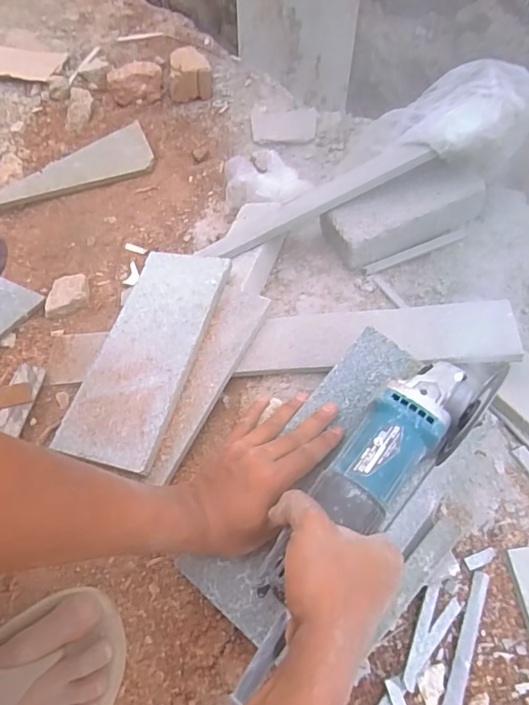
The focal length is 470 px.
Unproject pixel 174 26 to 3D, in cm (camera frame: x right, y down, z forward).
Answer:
(-20.9, -75.8, 108.8)

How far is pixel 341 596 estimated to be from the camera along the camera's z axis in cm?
28.9

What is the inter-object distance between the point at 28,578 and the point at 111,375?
0.761ft

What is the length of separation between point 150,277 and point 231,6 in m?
1.72

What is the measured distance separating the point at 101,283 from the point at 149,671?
0.54m

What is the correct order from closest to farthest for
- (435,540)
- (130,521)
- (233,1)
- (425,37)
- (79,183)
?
(130,521), (435,540), (79,183), (425,37), (233,1)

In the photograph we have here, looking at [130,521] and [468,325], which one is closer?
[130,521]

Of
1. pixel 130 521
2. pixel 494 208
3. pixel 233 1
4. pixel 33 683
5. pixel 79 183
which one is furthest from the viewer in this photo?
pixel 233 1

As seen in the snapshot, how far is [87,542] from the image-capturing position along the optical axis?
314mm

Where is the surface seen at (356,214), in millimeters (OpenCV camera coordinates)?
(124, -186, 634)

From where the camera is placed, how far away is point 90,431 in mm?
547

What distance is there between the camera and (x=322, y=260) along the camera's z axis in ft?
2.22

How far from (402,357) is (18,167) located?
0.78m

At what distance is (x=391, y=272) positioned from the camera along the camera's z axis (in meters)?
0.66

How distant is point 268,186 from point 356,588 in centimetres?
59.2

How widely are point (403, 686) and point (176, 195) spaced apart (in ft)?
2.51

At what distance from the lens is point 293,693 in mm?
253

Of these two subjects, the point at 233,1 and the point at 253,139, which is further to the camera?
the point at 233,1

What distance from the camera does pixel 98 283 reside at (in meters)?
0.75

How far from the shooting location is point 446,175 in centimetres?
65.0

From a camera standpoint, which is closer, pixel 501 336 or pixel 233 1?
pixel 501 336

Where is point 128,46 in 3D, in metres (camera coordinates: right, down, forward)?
(-0.304, -0.684, 1.046)

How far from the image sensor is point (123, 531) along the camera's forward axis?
0.33 m
